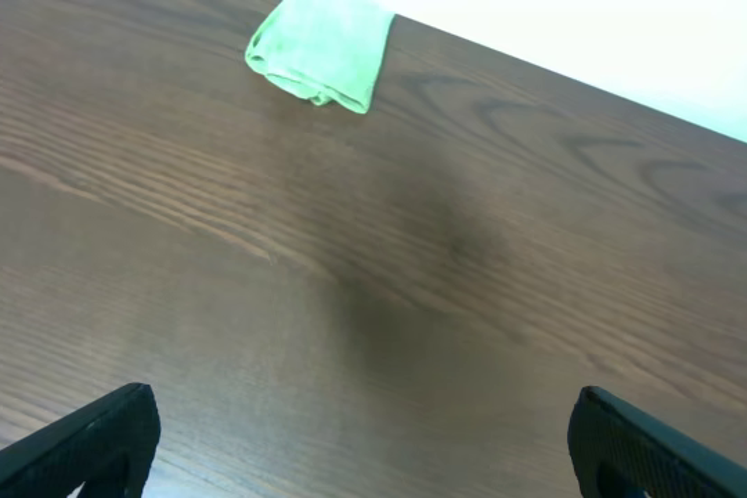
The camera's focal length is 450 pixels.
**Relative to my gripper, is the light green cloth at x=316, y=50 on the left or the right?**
The light green cloth? left.

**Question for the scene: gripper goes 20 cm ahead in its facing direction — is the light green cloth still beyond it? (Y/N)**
Y.

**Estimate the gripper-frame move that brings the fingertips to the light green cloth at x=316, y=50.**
The gripper should go 4.5 cm left, 5.4 cm up and 42.1 cm forward.

